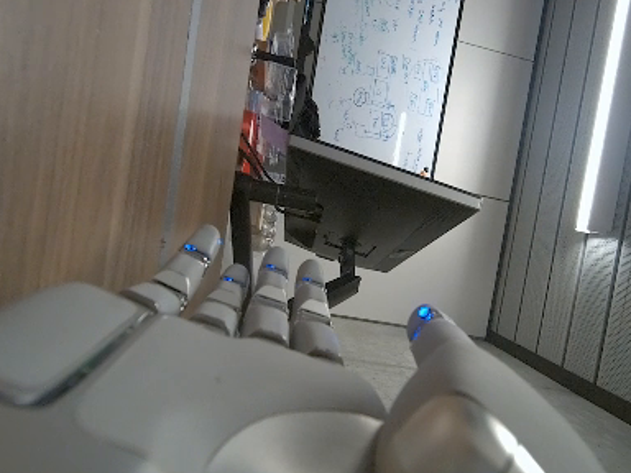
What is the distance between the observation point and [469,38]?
2328 millimetres

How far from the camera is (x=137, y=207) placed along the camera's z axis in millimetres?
226

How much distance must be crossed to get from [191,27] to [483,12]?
2.65m

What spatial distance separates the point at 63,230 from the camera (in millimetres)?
157

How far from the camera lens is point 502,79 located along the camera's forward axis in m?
2.35

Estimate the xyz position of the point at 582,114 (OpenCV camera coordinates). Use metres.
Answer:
(1.433, -0.604, 1.886)

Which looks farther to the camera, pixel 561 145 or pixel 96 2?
pixel 561 145

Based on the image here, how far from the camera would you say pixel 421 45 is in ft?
6.77

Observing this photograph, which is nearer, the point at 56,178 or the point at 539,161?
the point at 56,178

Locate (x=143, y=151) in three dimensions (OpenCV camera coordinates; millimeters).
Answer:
(-100, -46, 224)

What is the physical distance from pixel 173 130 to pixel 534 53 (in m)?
2.80

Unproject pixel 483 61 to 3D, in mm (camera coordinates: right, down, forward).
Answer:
(1100, -1047, 2340)

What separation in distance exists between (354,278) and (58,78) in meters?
0.76

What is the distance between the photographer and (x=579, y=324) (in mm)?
1680

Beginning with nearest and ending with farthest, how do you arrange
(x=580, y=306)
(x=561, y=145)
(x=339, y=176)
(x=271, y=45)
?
1. (x=339, y=176)
2. (x=271, y=45)
3. (x=580, y=306)
4. (x=561, y=145)

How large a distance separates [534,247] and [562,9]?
1.36 m

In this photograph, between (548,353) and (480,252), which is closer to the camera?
(548,353)

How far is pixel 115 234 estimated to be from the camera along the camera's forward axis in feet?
0.67

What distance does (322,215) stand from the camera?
0.83m

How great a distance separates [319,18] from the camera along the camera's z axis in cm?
202.2

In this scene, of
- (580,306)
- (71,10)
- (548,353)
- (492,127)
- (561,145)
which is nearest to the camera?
(71,10)

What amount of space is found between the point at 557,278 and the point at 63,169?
2.22 metres

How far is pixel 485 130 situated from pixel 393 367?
1609mm
